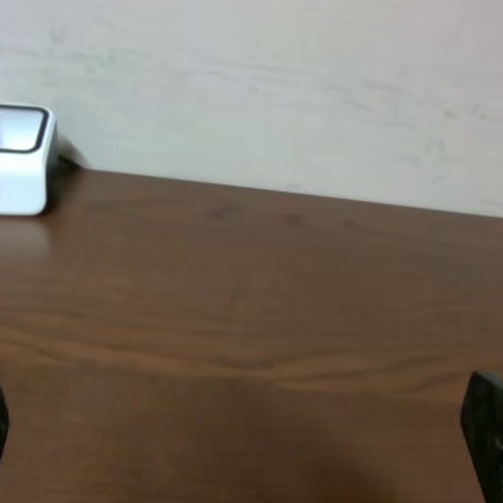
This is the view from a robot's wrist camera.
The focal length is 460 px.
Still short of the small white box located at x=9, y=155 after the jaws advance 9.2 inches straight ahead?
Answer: Yep.
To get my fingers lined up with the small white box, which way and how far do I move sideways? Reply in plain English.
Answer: Taken left-right from the claw, the small white box is located 8.7 inches left.
